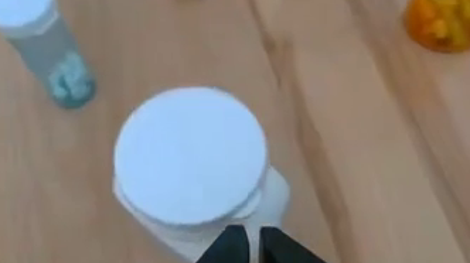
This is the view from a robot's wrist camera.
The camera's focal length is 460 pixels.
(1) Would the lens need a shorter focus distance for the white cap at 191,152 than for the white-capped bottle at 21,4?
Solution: yes
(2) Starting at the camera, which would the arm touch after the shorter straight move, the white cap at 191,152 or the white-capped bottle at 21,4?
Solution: the white cap
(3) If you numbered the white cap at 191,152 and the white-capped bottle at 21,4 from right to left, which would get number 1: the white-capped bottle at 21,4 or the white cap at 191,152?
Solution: the white cap
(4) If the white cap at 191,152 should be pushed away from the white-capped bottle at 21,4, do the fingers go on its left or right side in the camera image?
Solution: left
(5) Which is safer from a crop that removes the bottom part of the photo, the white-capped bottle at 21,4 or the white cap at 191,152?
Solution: the white-capped bottle
